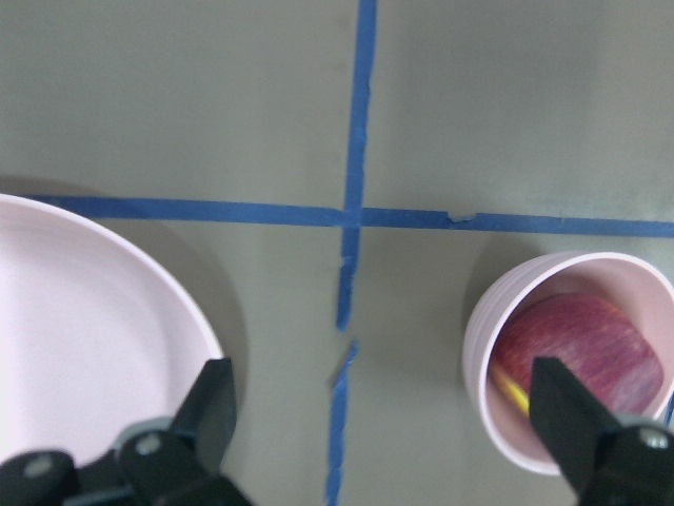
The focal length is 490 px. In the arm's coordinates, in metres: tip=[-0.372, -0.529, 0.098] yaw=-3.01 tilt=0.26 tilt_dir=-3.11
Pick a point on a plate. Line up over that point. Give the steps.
Plate: at (84, 337)
Spot straight below the gripper: (321, 281)
Gap right in the image ≈ -0.115 m
Gap up in the image ≈ -0.017 m
Image right, in the arm's axes = (cos(yaw), sin(yaw)) = (cos(-3.01), sin(-3.01)) = (-0.991, -0.131)
Image up, in the arm's axes = (-sin(yaw), cos(yaw)) = (0.131, -0.991)
Move = gap right * image right + gap up * image up = -0.115 * (-0.991, -0.131) + (-0.017) * (0.131, -0.991) = (0.112, 0.032) m
Goal = tip + move = (-0.372, -0.529) + (0.112, 0.032) = (-0.260, -0.497) m
Length of the move = sqrt(0.112^2 + 0.032^2) = 0.116 m
Lined up already (within 0.02 m)? 0.116 >= 0.02, so no
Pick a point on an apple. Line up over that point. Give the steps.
Apple: at (578, 352)
Spot straight below the gripper: (321, 281)
Gap right in the image ≈ 0.118 m
Gap up in the image ≈ -0.032 m
Image right, in the arm's axes = (cos(yaw), sin(yaw)) = (cos(-3.01), sin(-3.01)) = (-0.991, -0.131)
Image up, in the arm's axes = (-sin(yaw), cos(yaw)) = (0.131, -0.991)
Move = gap right * image right + gap up * image up = 0.118 * (-0.991, -0.131) + (-0.032) * (0.131, -0.991) = (-0.121, 0.016) m
Goal = tip + move = (-0.372, -0.529) + (-0.121, 0.016) = (-0.493, -0.513) m
Length of the move = sqrt((-0.121)^2 + 0.016^2) = 0.122 m
Lined up already (within 0.02 m)? 0.122 >= 0.02, so no
